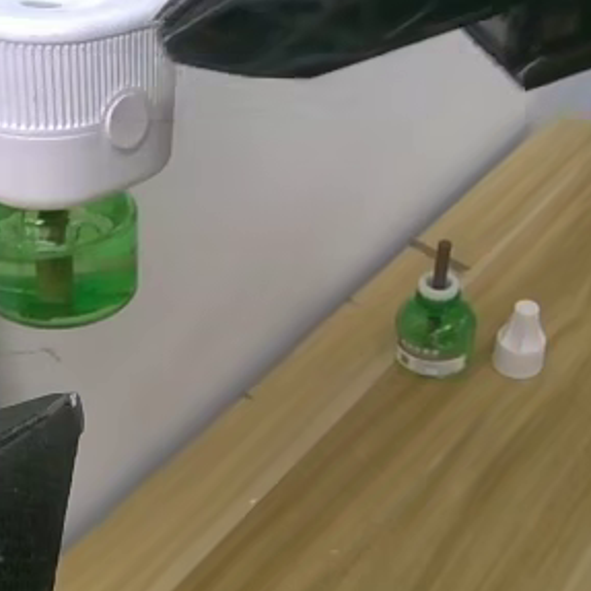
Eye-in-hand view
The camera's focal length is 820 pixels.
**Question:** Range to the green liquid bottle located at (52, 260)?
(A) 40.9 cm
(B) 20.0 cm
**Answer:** (B)

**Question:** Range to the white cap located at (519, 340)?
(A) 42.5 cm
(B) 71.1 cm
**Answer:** (A)

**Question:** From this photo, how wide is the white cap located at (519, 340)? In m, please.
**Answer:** 0.026 m.

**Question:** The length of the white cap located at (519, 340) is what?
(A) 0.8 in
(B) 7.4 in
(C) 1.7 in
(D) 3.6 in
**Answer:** (C)

